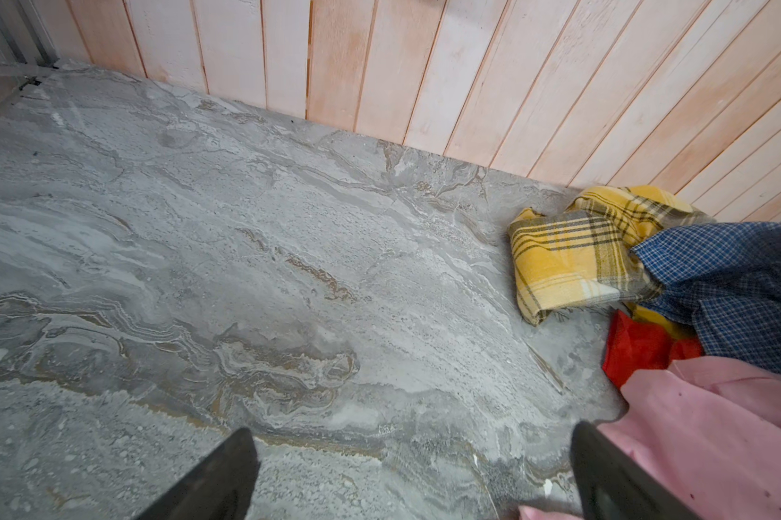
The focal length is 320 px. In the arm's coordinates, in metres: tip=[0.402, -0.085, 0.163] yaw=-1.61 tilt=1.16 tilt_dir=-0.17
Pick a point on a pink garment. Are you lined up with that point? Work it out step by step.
Pink garment: at (722, 430)
Going straight down, the gripper lands at: (345, 492)
Error right in the picture ≈ 0.244 m
Error up in the picture ≈ 0.030 m
Picture right, in the arm's axes = (cos(yaw), sin(yaw)) = (cos(-1.61), sin(-1.61)) = (-0.039, -0.999)
Picture up, in the arm's axes = (-sin(yaw), cos(yaw)) = (0.999, -0.039)
Move = error right × picture right + error up × picture up = 0.244 × (-0.039, -0.999) + 0.030 × (0.999, -0.039) = (0.020, -0.245) m
Goal = tip + move = (0.402, -0.085) + (0.020, -0.245) = (0.422, -0.330) m
Distance to move = √(0.020² + (-0.245)²) = 0.246 m
Lined up (within 0.02 m)? 0.246 ≥ 0.02, so no
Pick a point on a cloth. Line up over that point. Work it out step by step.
Cloth: at (577, 269)
Going straight down, the gripper lands at: (345, 492)
Error right in the picture ≈ 0.204 m
Error up in the picture ≈ 0.172 m
Picture right, in the arm's axes = (cos(yaw), sin(yaw)) = (cos(-1.61), sin(-1.61)) = (-0.039, -0.999)
Picture up, in the arm's axes = (-sin(yaw), cos(yaw)) = (0.999, -0.039)
Move = error right × picture right + error up × picture up = 0.204 × (-0.039, -0.999) + 0.172 × (0.999, -0.039) = (0.164, -0.211) m
Goal = tip + move = (0.402, -0.085) + (0.164, -0.211) = (0.566, -0.296) m
Distance to move = √(0.164² + (-0.211)²) = 0.267 m
Lined up already (within 0.02 m)? 0.267 ≥ 0.02, so no
